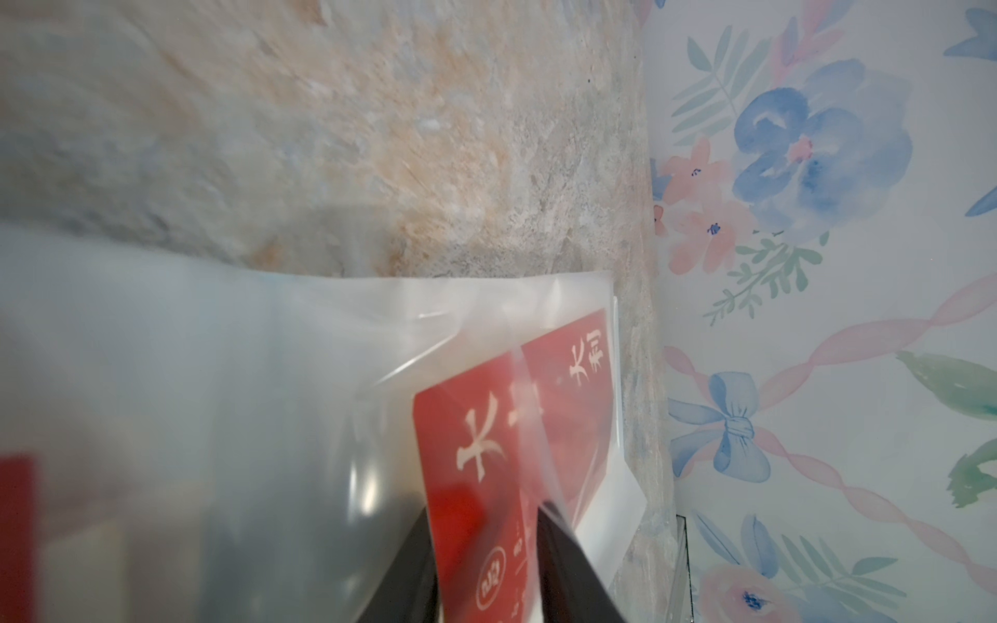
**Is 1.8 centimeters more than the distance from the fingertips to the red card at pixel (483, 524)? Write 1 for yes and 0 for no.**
1

